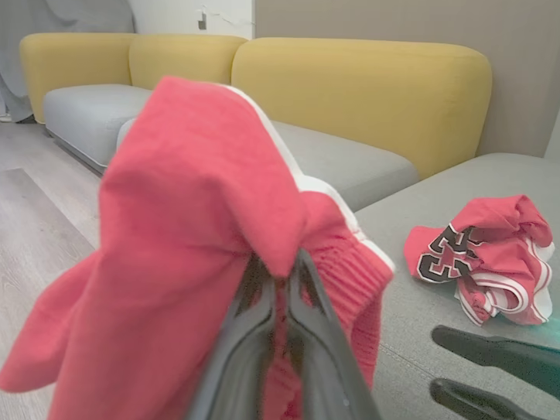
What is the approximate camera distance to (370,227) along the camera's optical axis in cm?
69.8

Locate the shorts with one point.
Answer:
(185,272)

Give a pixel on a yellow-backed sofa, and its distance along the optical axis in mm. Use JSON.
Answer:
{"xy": [356, 86], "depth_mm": 1384}

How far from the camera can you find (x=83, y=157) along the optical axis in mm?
2146

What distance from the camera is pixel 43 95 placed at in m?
2.484

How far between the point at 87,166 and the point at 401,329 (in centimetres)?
203.8

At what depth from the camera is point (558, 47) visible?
1.110 metres

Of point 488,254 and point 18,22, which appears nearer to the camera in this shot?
point 488,254

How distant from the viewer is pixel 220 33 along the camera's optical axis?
7.792ft

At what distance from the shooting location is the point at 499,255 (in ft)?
1.482

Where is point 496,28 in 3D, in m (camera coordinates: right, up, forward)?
(0.718, 0.606, 1.227)

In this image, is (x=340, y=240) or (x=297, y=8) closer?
(x=340, y=240)

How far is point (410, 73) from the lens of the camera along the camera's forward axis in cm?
122.3

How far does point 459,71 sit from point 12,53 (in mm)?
3152

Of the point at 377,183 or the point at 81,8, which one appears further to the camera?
the point at 81,8

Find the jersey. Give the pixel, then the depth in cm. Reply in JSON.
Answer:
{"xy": [482, 255], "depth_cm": 45.6}

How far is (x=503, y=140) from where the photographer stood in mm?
1292

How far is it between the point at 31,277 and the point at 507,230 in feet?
4.183

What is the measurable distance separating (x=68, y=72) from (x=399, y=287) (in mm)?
2661

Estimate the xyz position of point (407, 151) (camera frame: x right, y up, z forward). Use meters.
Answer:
(0.433, 0.199, 1.284)
